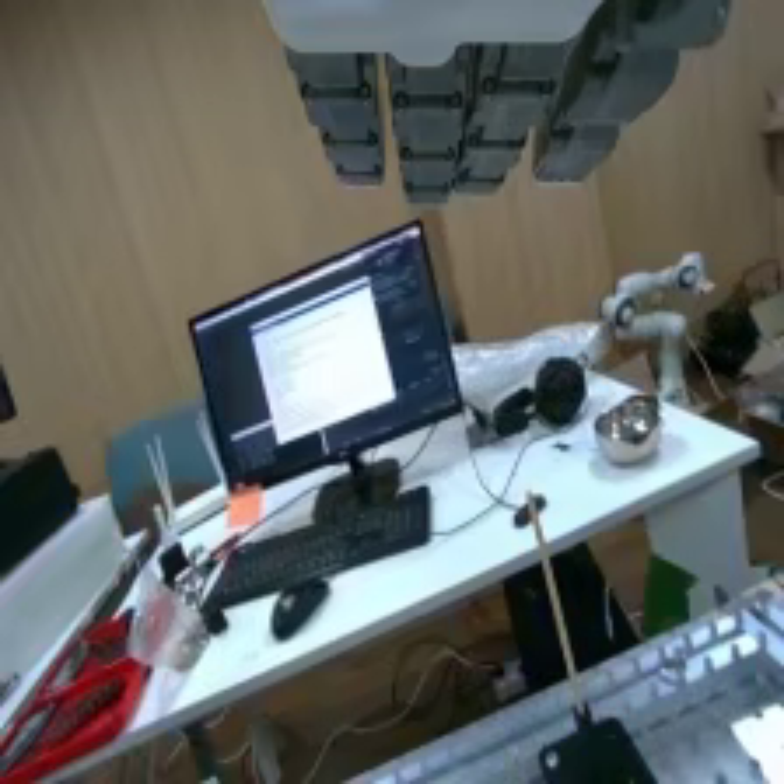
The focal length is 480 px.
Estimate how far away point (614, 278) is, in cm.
284.2
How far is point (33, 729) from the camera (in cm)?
74.3
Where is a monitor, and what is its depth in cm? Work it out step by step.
Pixel: (348, 355)
Opposite edges: (207, 388), (441, 329)
Size in the image = √((441 - 207)² + (388 - 329)²) = 241 px
True size ≈ 53.2 cm
Distance = focal length × true size / size in the image = 480 × 53.2 / 241 = 106.0 cm
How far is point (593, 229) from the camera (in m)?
2.547
